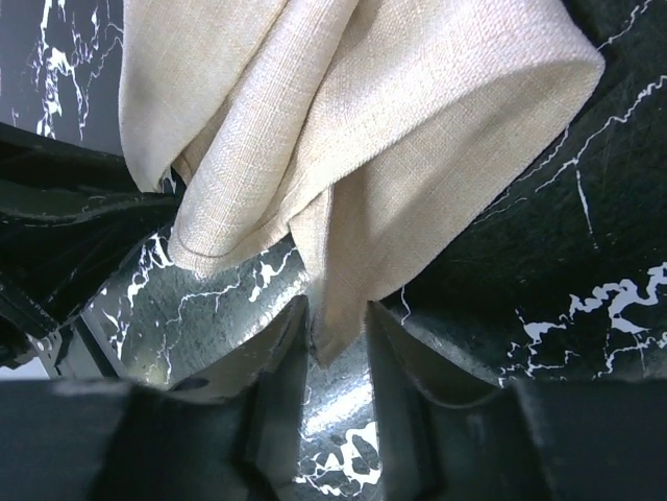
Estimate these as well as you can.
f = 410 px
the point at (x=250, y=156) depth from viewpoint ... 5.2 inches
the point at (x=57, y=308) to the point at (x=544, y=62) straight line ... 7.8 inches
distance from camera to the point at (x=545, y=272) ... 4.7 inches
